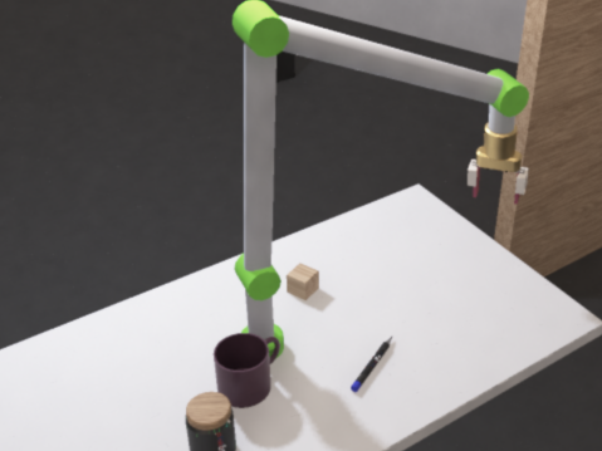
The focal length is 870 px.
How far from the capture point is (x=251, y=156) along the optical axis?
132.1 cm

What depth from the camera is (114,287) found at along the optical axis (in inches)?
109.61

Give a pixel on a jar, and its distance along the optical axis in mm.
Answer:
(210, 429), 1321 mm

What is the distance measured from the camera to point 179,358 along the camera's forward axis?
1568 mm

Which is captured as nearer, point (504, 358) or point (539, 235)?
point (504, 358)

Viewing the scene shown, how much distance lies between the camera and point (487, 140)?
1519 millimetres

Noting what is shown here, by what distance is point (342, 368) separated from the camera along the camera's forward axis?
1535 mm

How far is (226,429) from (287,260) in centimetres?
51.2

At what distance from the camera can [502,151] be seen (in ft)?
4.965

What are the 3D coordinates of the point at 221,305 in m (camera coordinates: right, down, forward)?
(-0.150, 0.153, 1.677)

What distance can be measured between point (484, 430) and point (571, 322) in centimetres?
75.4

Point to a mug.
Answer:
(241,358)

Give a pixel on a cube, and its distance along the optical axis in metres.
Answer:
(302, 282), 1.658 metres

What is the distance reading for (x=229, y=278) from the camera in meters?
1.742

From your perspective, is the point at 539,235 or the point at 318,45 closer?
the point at 318,45

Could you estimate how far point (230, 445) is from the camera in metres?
1.364

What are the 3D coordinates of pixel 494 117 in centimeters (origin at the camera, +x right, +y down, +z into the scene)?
(33.5, -18.7, 148.1)

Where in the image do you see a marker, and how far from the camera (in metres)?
[371,366], 1.519 metres

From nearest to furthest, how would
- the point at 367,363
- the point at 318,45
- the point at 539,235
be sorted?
the point at 318,45, the point at 367,363, the point at 539,235

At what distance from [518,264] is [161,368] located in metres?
0.737

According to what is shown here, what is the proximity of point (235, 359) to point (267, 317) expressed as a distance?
0.307 ft
